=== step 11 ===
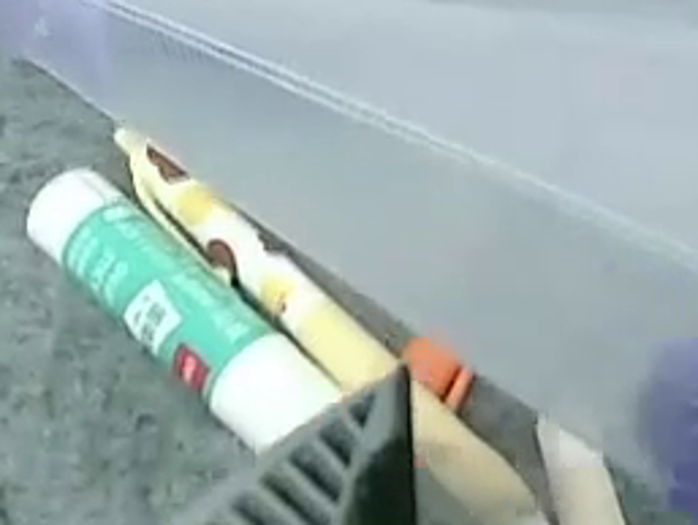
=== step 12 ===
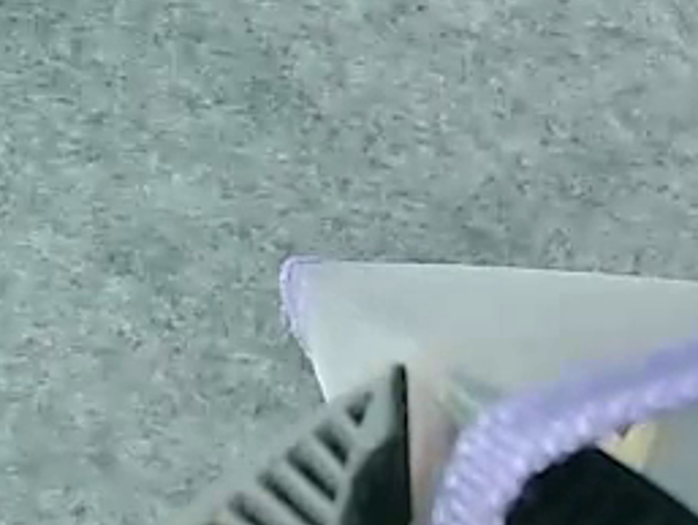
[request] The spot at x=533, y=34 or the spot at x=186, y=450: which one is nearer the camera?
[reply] spot at x=186, y=450
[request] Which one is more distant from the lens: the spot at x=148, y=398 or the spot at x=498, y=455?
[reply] spot at x=148, y=398
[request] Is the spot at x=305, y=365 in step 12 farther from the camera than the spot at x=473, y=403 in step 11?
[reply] Yes.
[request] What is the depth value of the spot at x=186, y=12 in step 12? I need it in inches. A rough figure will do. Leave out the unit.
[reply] 13
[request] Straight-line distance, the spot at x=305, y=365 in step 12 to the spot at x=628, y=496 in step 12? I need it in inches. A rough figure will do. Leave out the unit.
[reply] 8
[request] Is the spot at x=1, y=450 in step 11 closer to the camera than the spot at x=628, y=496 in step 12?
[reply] No.
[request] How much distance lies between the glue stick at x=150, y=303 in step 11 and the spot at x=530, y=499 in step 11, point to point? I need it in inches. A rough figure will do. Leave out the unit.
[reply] 3
